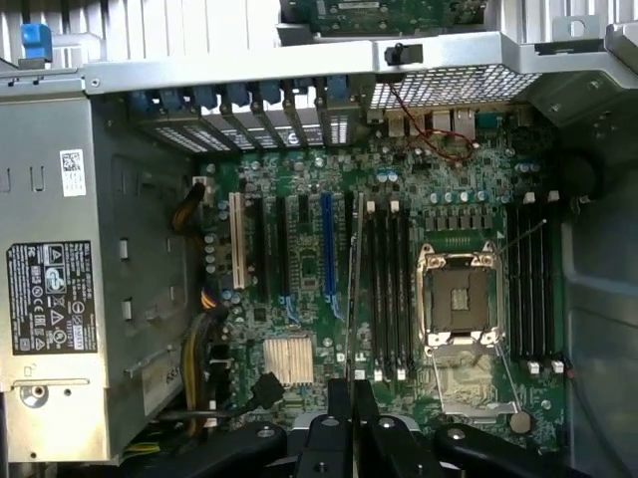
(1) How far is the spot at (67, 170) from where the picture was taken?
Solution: 21.9 cm
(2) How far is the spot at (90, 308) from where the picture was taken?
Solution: 22.1 cm
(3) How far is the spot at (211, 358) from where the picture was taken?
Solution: 36.4 cm
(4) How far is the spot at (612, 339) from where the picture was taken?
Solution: 29.0 cm
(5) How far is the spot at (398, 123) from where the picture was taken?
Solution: 33.9 cm
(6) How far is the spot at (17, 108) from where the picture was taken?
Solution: 21.8 cm
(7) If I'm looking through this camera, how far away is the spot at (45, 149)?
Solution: 21.9 cm
